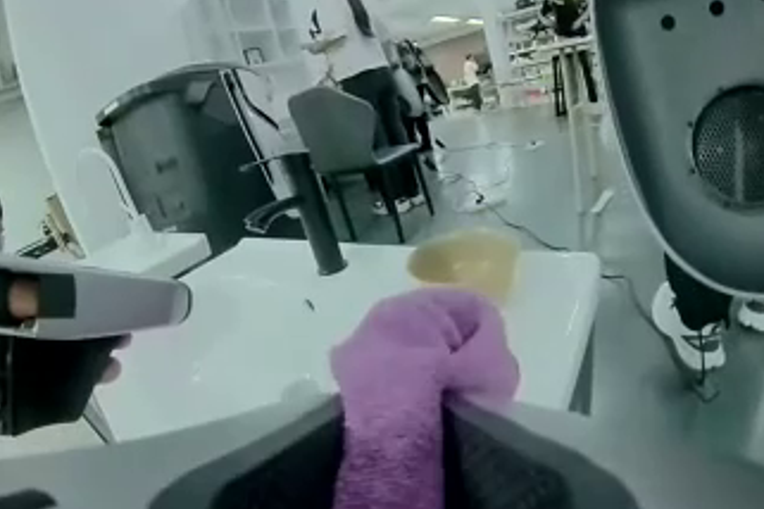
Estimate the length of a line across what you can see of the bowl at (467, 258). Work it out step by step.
Real size ≈ 11.0 cm
Edge pixels: (416, 246), (517, 274)
Size in pixels = sqrt((517 - 416)^2 + (274 - 246)^2) = 105 px
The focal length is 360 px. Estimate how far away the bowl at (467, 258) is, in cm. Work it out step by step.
Depth = focal length * real size / size in pixels = 360 * 11.0 / 105 = 37.7 cm
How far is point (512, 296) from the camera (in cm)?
32.3
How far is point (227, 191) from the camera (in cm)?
133.0
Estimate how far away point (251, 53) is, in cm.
250.4
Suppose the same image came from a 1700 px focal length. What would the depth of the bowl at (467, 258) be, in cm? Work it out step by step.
Depth = focal length * real size / size in pixels = 1700 * 11.0 / 105 = 178.1 cm
